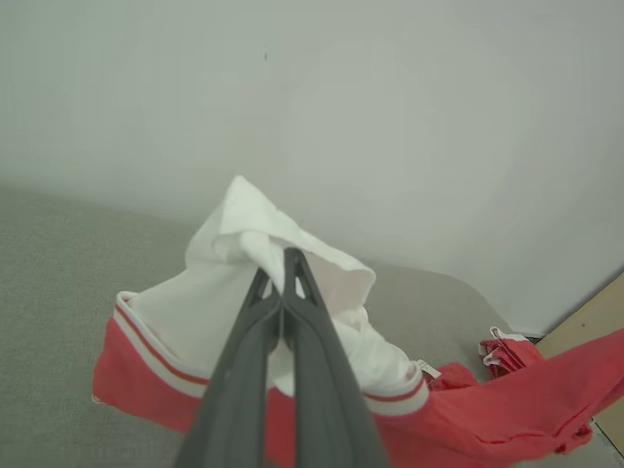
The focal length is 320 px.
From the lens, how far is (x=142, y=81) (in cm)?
44.5

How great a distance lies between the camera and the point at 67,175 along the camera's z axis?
488 millimetres

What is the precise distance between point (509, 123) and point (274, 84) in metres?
0.508

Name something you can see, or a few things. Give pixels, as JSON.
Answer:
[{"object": "white cloth", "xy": [169, 319]}]

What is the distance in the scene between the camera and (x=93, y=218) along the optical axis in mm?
369

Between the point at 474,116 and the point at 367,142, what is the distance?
226mm

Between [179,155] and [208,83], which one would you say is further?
[179,155]

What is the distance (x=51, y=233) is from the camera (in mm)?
318

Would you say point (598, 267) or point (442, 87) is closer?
point (442, 87)

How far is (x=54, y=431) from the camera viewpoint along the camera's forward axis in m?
0.193

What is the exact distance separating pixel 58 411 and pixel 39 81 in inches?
17.90

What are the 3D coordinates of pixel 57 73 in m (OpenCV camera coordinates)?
(-0.365, -0.231, 0.404)

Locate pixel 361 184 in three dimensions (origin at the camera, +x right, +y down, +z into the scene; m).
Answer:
(0.100, -0.102, 0.674)

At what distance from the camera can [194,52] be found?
1.459 ft

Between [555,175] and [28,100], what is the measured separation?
3.601ft

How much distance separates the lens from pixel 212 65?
46.1cm

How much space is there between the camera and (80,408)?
20.9 centimetres

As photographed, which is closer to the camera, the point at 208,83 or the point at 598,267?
the point at 208,83
